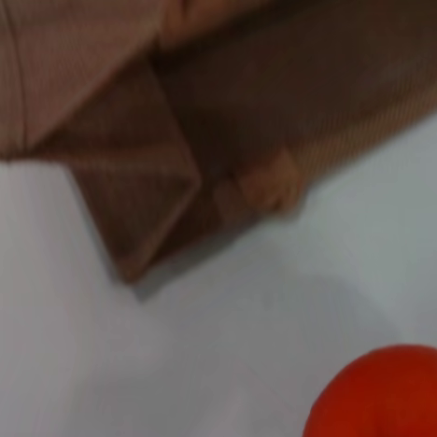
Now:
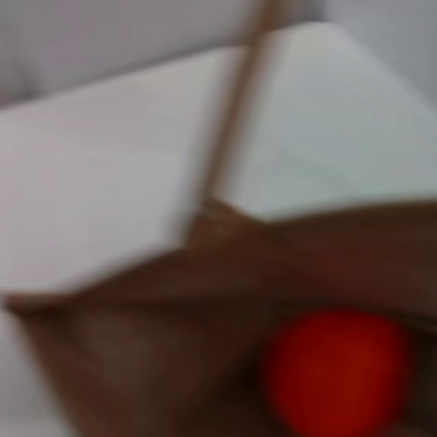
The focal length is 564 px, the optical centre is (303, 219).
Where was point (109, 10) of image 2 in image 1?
out of view
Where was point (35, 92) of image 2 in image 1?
out of view
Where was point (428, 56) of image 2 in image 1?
out of view
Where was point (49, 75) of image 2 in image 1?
out of view
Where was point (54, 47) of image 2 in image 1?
out of view
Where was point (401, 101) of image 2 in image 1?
out of view
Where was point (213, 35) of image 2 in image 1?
out of view
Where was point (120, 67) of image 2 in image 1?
out of view
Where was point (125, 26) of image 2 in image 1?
out of view
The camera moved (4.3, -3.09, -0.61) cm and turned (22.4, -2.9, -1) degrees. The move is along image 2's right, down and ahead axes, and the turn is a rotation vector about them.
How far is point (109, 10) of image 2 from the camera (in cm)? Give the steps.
Match in image 1: out of view, so can't triangulate
Estimated depth ≈ 69.3 cm
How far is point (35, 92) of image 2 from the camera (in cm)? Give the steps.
Match in image 1: out of view, so can't triangulate
Estimated depth ≈ 72.2 cm
